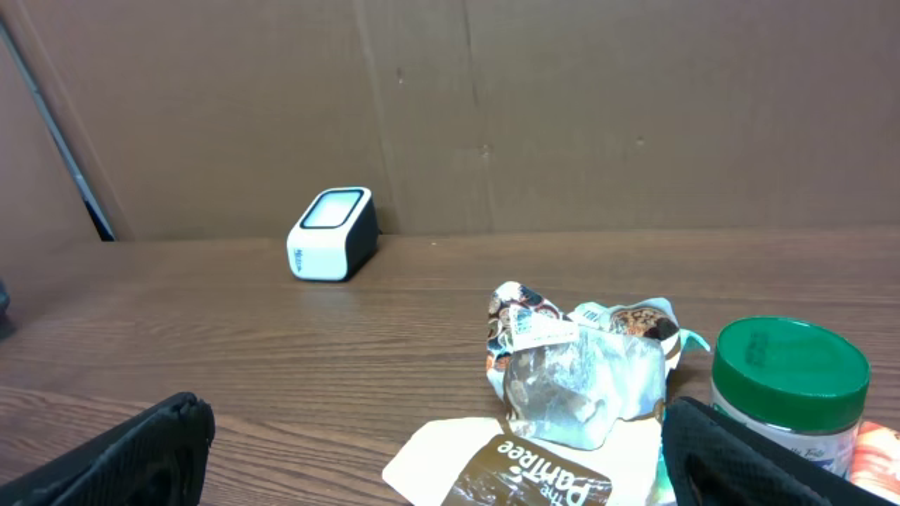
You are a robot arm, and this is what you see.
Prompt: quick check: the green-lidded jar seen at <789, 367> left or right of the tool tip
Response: right

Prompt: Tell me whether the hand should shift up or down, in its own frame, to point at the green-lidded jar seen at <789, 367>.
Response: down

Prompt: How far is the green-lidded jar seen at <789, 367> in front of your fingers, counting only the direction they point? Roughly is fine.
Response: about 11 cm

